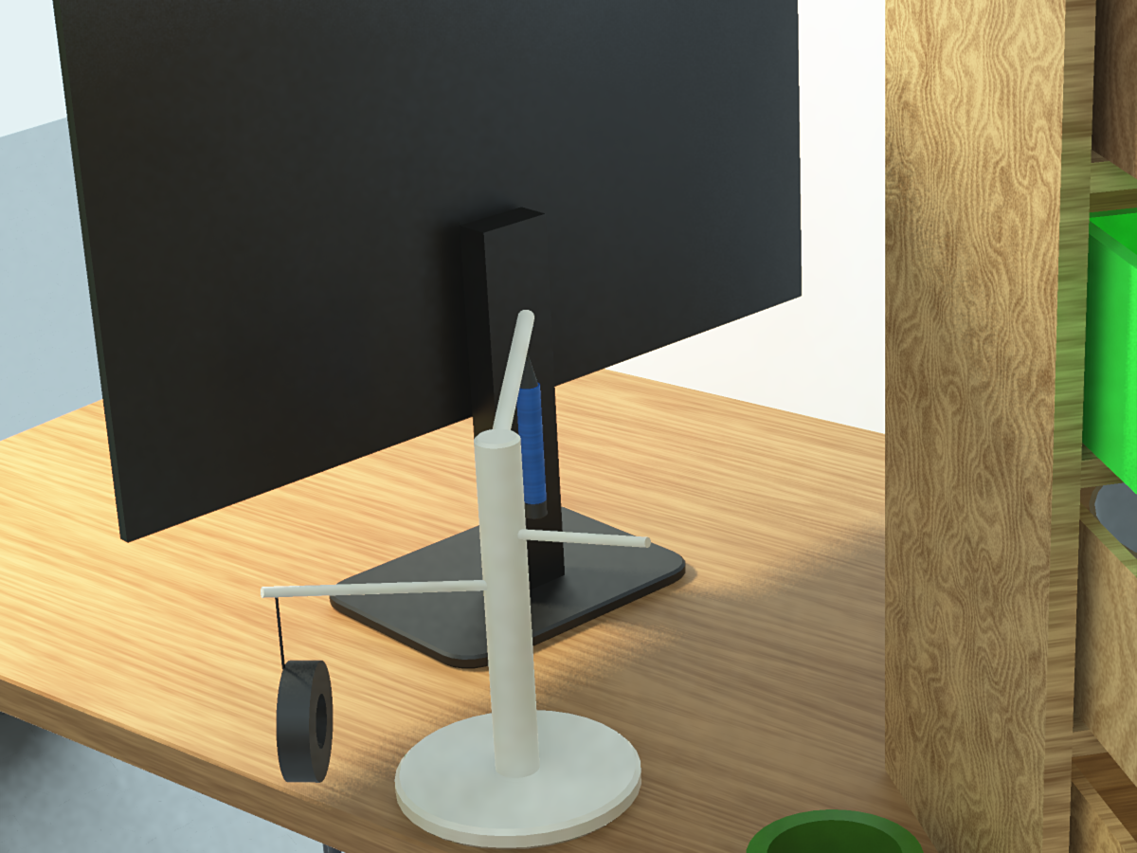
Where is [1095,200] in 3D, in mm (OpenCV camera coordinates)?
(300, -128, 1407)

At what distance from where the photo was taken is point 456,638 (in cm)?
168.9

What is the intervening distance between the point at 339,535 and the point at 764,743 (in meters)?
0.456

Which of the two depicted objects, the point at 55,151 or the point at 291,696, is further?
the point at 55,151

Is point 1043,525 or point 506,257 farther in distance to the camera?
point 506,257

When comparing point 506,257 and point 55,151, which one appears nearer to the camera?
point 506,257

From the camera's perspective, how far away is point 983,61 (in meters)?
1.199

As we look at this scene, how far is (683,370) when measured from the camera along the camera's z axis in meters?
2.133

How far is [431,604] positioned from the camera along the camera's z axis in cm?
174.1

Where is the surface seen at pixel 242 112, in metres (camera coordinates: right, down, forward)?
(-0.200, -0.193, 1.518)

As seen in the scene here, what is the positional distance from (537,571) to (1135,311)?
71.9cm

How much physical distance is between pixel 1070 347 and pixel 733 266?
0.718 meters

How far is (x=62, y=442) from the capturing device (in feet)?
6.852

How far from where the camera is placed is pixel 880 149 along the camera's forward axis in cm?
193.2

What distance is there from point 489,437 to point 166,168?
26.1 cm

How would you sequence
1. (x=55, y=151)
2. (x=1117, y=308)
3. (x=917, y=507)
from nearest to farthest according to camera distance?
1. (x=1117, y=308)
2. (x=917, y=507)
3. (x=55, y=151)

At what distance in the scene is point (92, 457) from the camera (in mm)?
2054

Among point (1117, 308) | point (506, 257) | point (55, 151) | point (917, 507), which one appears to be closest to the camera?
point (1117, 308)

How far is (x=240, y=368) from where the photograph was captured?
1566 millimetres

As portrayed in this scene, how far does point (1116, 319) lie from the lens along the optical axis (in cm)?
113.3

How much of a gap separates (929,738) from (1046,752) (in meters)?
0.193

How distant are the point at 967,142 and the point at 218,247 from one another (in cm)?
51.2

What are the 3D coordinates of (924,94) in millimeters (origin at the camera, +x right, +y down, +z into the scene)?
(186, -174, 1294)
